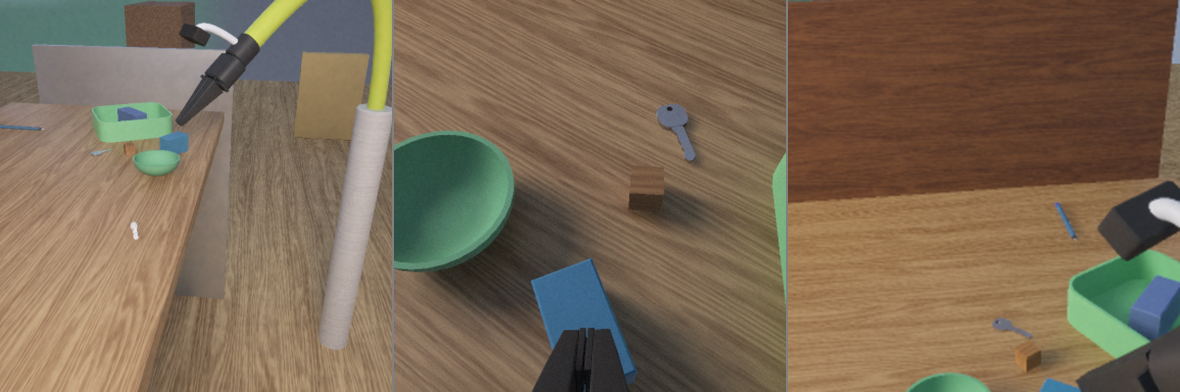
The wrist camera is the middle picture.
(1) would 20 centimeters of forward travel leave the gripper short of the key at (676, 127)
(yes/no)
Solution: No.
(2) Which is closest to the gripper fingers — the bowl at (431, 202) or the block at (579, 307)?
Solution: The block.
(3) Quick one: lateral offset from the jaws to the key at (676, 127) (cm)?
Solution: Right: 5.1 centimeters.
(4) up or down, tool frame, gripper line to the key at (676, 127), how far
Measure in cm.
Solution: Up: 5.9 centimeters.
